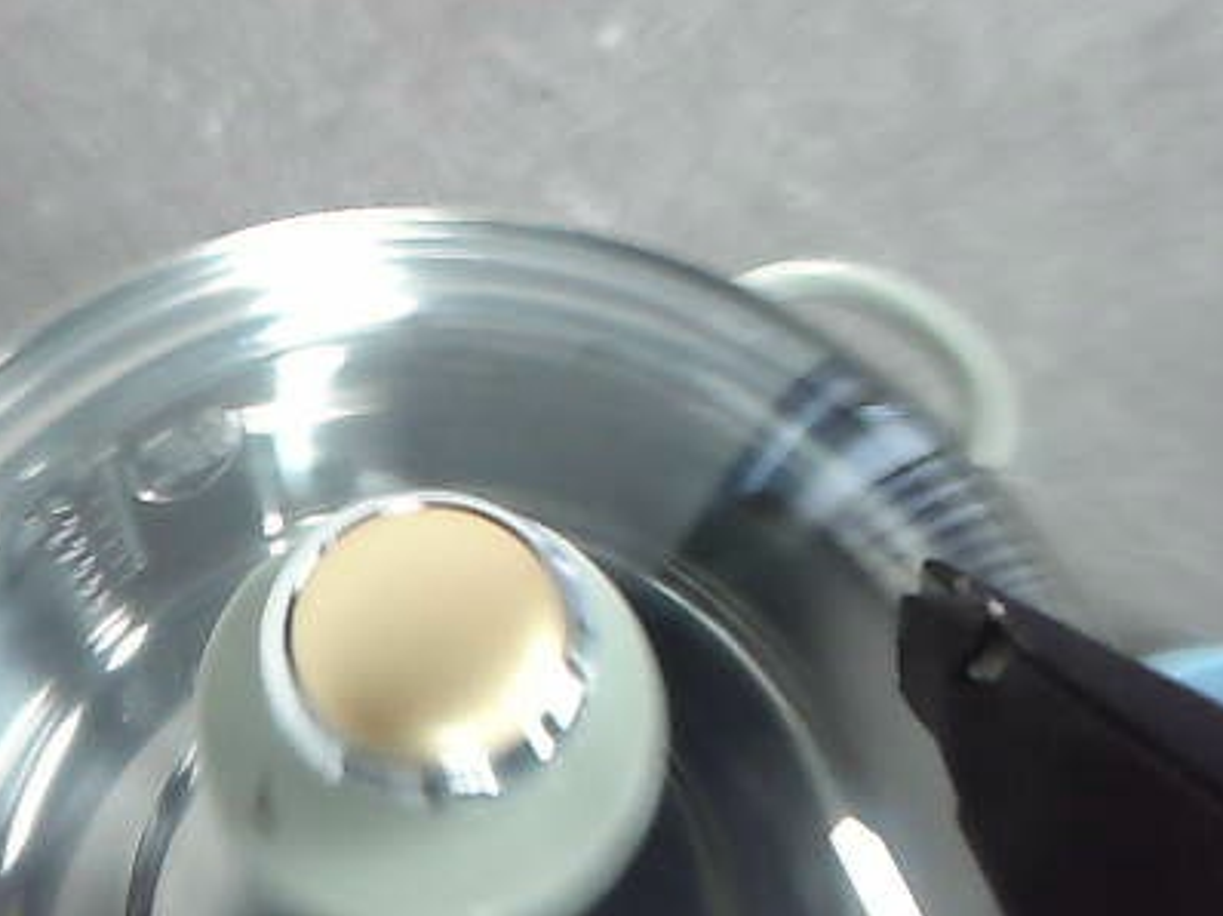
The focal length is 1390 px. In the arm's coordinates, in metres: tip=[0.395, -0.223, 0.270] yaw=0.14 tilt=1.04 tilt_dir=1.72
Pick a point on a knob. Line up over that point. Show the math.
Knob: pixel (431, 717)
Going straight down, the gripper lands at: (450, 885)
Gap right in the picture ≈ -0.002 m
Gap up in the picture ≈ 0.013 m
Picture right, in the arm's axes = (cos(yaw), sin(yaw)) = (cos(0.14), sin(0.14)) = (0.990, 0.140)
Picture up, in the arm's axes = (-sin(yaw), cos(yaw)) = (-0.140, 0.990)
Move = gap right × picture right + gap up × picture up = -0.002 × (0.990, 0.140) + 0.013 × (-0.140, 0.990) = (-0.004, 0.013) m
Goal = tip + move = (0.395, -0.223) + (-0.004, 0.013) = (0.391, -0.210) m
Distance to move = √((-0.004)² + 0.013²) = 0.014 m
Lined up before moving (within 0.02 m)? 0.014 < 0.02, so yes
